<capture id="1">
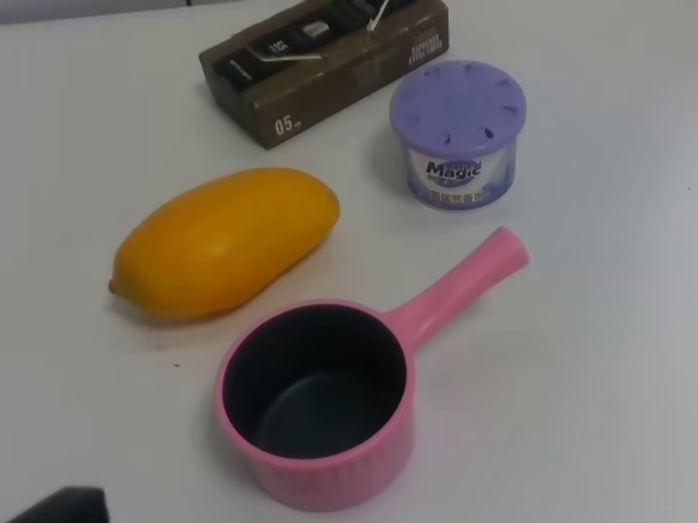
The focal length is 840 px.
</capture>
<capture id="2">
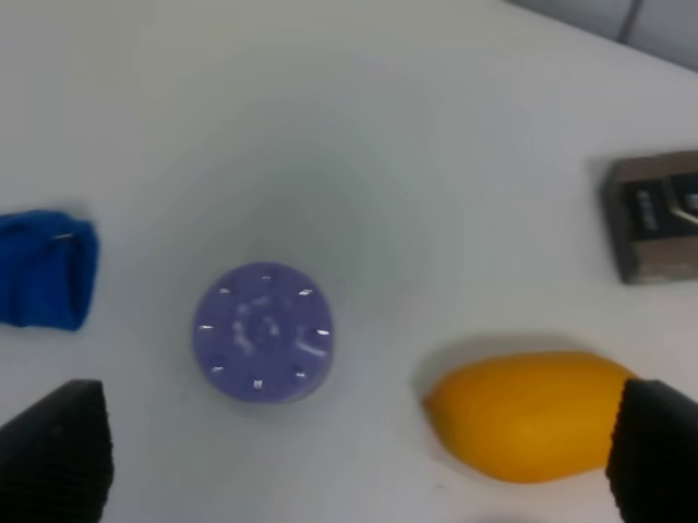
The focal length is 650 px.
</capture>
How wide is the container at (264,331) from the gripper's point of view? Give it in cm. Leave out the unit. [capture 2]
7.4
